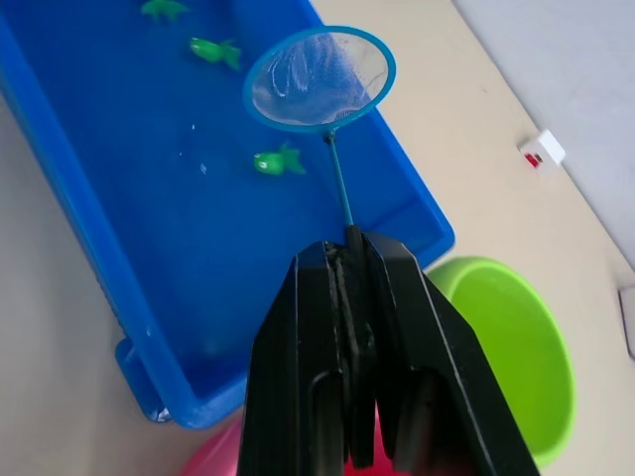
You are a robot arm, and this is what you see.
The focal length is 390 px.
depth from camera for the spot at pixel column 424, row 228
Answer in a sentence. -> From the viewpoint of this photo, the spot at pixel column 424, row 228 is 25.4 centimetres away.
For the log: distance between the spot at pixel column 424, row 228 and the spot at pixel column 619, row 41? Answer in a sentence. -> Measured in 3D, the distance from the spot at pixel column 424, row 228 to the spot at pixel column 619, row 41 is 46.0 centimetres.
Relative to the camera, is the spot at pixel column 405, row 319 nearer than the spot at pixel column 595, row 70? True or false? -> true
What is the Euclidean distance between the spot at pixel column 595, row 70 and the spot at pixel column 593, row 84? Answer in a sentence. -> The spot at pixel column 593, row 84 lies at a distance from the spot at pixel column 595, row 70 of about 1.8 centimetres.
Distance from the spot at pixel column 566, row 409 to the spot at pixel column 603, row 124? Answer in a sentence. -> The spot at pixel column 566, row 409 lies at a distance from the spot at pixel column 603, row 124 of about 48.1 centimetres.
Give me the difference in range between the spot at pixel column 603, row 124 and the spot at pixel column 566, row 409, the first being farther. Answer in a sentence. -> Compared with the spot at pixel column 566, row 409, the spot at pixel column 603, row 124 is farther from the lens by 31.6 centimetres.
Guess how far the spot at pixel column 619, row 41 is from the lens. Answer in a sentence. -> From where the picture was taken, the spot at pixel column 619, row 41 is about 48.8 centimetres away.
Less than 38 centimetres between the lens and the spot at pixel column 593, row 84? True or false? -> false
